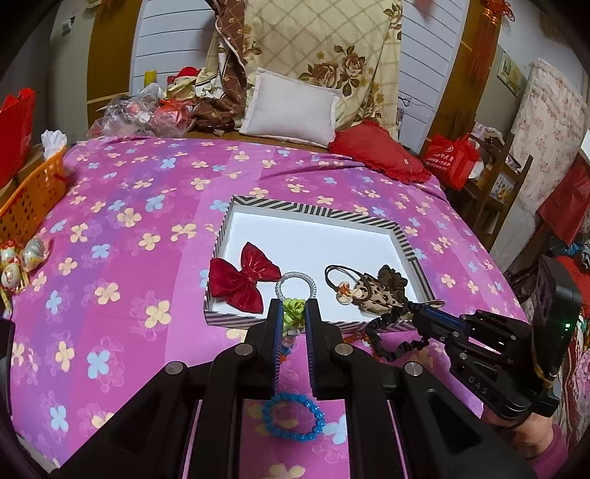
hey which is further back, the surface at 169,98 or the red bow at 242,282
In terms of distance to the camera, between the surface at 169,98 and the red bow at 242,282 the larger belongs to the surface at 169,98.
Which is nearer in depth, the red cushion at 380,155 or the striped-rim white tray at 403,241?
Of the red cushion at 380,155 and the striped-rim white tray at 403,241, nearest the camera position is the striped-rim white tray.
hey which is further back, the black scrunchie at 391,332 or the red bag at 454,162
Of the two, the black scrunchie at 391,332 and the red bag at 454,162, the farther is the red bag.
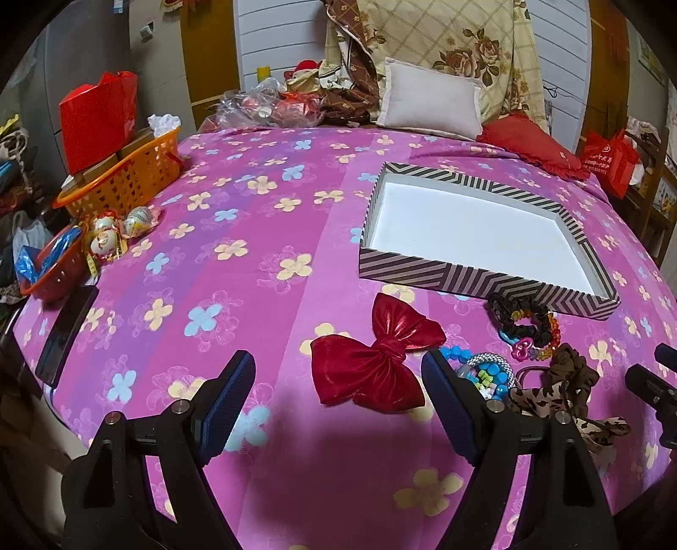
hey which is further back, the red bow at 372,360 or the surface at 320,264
In terms of distance to the camera, between the red bow at 372,360 and the surface at 320,264 the larger belongs to the surface at 320,264.
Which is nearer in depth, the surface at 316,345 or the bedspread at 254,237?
Of the surface at 316,345 and the bedspread at 254,237, nearest the camera position is the surface at 316,345.
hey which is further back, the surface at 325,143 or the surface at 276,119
Of the two, the surface at 325,143 and the surface at 276,119, the farther is the surface at 276,119.
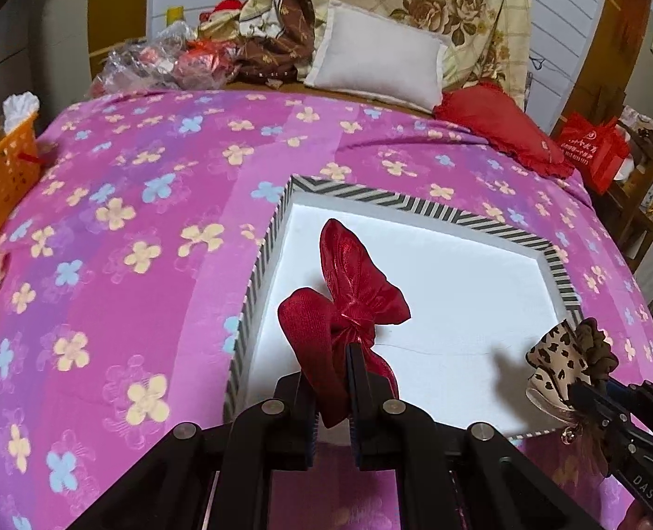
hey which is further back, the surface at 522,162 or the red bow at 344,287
In terms of distance to the camera, between the surface at 522,162 and the red bow at 344,287 the larger belongs to the surface at 522,162.
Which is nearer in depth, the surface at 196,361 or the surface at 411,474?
Of the surface at 196,361 and the surface at 411,474, nearest the camera position is the surface at 411,474.
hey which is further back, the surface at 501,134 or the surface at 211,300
Of the two, the surface at 501,134 and the surface at 211,300, the farther is the surface at 501,134.
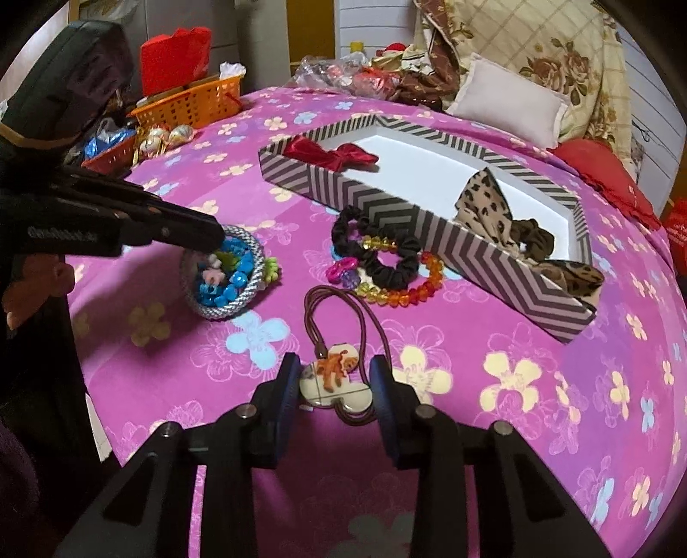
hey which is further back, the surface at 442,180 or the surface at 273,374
In terms of distance to the camera, between the surface at 442,180 and the surface at 273,374 the larger belongs to the surface at 442,180.
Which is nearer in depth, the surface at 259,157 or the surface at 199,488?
Of the surface at 259,157 and the surface at 199,488, nearest the camera position is the surface at 199,488.
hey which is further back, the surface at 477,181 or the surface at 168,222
Of the two, the surface at 477,181 and the surface at 168,222, the farther is the surface at 477,181.
